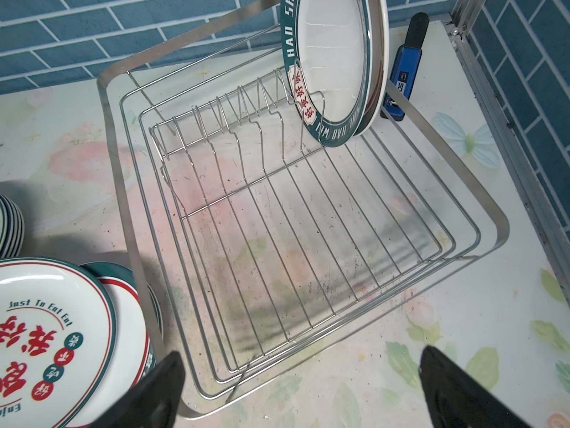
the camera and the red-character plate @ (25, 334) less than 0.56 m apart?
Yes
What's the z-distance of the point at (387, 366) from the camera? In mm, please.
Estimated at 265 mm.
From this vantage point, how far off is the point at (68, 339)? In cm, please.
I'd say 30.9 cm.
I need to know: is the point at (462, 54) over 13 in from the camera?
Yes
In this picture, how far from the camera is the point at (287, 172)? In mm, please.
374 mm or so.
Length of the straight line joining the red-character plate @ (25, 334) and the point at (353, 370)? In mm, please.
Roughly 399 mm.
